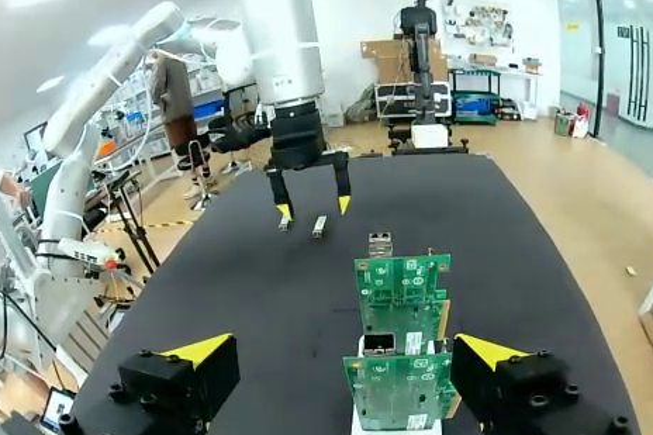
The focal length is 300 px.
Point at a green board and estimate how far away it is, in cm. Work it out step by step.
Position in the image: (400, 300)
Endpoints: (360, 304), (444, 304)
Apparent span = 444 - 360 = 84 px
Actual span ≈ 6.4 cm
Distance from the camera = focal length × actual span / apparent span = 300 × 6.4 / 84 = 22.9 cm
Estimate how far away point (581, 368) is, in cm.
22.5
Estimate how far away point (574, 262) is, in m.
1.320
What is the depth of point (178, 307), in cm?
37.6
